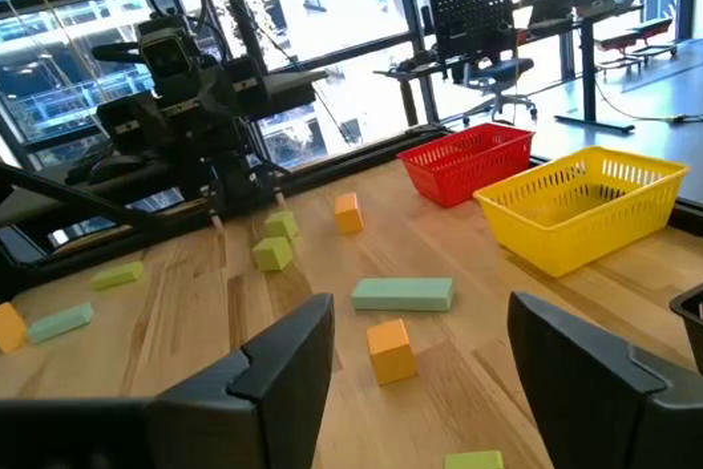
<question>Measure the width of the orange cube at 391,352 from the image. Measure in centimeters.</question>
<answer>About 3 centimeters</answer>
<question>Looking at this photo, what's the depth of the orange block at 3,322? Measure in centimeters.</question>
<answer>About 48 centimeters</answer>
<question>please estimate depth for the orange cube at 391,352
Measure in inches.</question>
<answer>About 12 inches</answer>
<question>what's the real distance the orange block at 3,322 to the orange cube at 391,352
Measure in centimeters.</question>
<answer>About 47 centimeters</answer>
